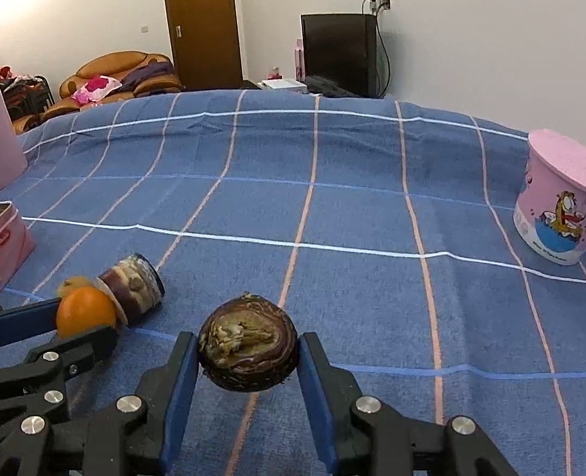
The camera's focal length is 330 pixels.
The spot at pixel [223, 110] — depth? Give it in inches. approximately 13.7 in
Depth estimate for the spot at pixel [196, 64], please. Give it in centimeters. approximately 375.0 cm
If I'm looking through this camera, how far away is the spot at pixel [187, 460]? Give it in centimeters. approximately 11.2 cm
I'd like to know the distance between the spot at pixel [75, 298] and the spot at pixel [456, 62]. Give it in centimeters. approximately 135.9 cm
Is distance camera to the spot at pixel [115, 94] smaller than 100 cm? nope
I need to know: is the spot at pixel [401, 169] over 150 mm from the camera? yep
